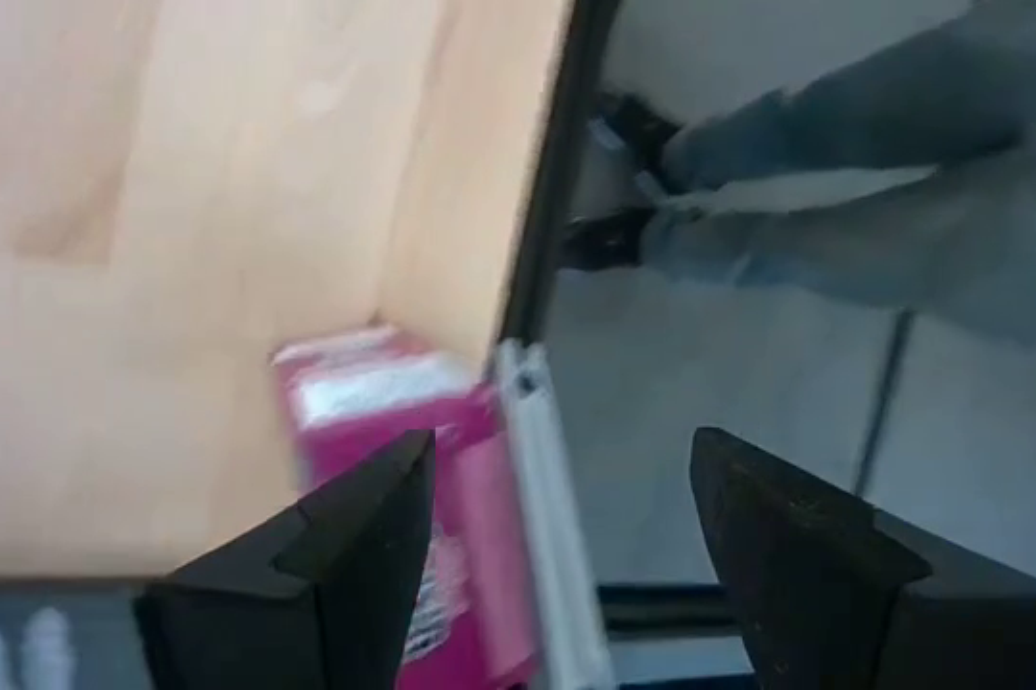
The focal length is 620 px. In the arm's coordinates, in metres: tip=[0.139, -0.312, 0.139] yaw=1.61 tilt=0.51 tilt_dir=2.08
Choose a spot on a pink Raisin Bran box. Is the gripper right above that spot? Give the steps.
Pink Raisin Bran box: at (373, 386)
Going straight down, the gripper lands at: (487, 414)
Error right in the picture ≈ -0.023 m
Error up in the picture ≈ 0.007 m
Picture right, in the arm's axes = (cos(yaw), sin(yaw)) = (cos(1.61), sin(1.61)) = (-0.039, 0.999)
Picture up, in the arm's axes = (-sin(yaw), cos(yaw)) = (-0.999, -0.039)
Move = error right × picture right + error up × picture up = -0.023 × (-0.039, 0.999) + 0.007 × (-0.999, -0.039) = (-0.006, -0.023) m
New position = tip + move = (0.139, -0.312) + (-0.006, -0.023) = (0.133, -0.335) m
Distance to move = √((-0.006)² + (-0.023)²) = 0.024 m
Lined up (within 0.02 m)? 0.024 ≥ 0.02, so no
